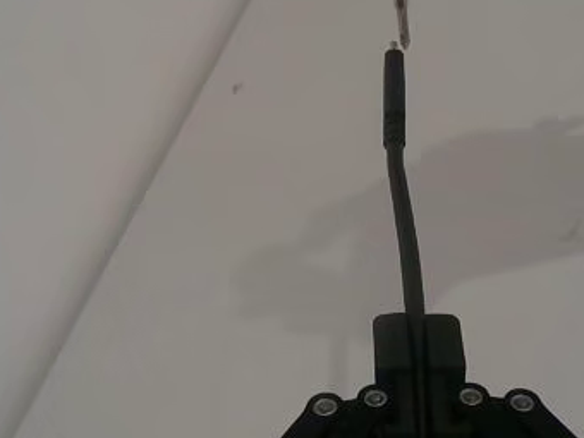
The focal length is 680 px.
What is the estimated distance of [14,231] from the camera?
0.42 m

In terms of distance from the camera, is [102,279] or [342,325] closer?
[342,325]

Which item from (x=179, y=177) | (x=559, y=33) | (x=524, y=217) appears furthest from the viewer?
(x=179, y=177)

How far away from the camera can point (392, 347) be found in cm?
15.4

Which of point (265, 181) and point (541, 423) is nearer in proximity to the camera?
point (541, 423)

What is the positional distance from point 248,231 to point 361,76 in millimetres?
130

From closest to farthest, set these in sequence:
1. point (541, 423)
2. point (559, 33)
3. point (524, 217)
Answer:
point (541, 423) → point (524, 217) → point (559, 33)

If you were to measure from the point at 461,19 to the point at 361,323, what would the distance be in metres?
0.23

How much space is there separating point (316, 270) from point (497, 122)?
0.13m

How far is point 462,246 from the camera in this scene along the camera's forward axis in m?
0.32

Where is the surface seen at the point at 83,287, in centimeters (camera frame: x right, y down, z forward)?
(-13.3, 4.5, 45.8)

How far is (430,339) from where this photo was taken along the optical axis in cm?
15.5

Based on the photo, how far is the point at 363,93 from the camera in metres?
0.43

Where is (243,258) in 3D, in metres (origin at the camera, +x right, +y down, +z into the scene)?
(-0.026, 0.022, 0.386)

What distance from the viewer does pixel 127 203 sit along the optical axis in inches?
19.38

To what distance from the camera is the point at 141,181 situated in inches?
19.71

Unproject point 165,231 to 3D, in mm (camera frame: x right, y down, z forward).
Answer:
(-77, 8, 437)

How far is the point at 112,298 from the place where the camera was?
420mm

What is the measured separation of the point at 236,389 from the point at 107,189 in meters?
0.20

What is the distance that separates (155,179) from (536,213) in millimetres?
271

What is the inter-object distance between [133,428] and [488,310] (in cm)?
18.8

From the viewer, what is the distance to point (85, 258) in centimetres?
46.3
